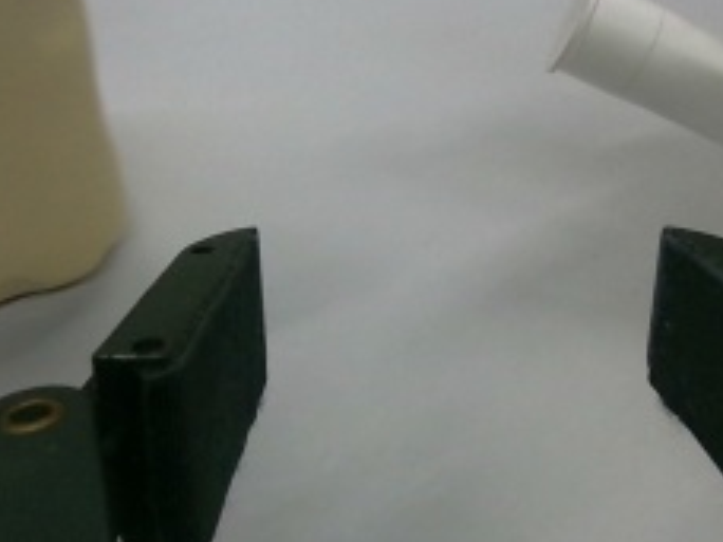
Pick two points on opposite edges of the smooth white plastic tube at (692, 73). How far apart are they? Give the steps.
Physical size: about 2.1 cm
Opposite edges: (670, 118), (712, 36)
Size in pixels = sqrt((712 - 670)^2 + (118 - 36)^2) = 92 px
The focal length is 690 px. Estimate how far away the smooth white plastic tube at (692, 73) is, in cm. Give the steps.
Depth = focal length * physical size / size in pixels = 690 * 2.1 / 92 = 15.8 cm
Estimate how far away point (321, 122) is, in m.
0.243
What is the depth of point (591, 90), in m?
0.280
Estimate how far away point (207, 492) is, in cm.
7.8
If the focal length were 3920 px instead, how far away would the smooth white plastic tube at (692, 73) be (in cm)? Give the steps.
Depth = focal length * physical size / size in pixels = 3920 * 2.1 / 92 = 89.5 cm
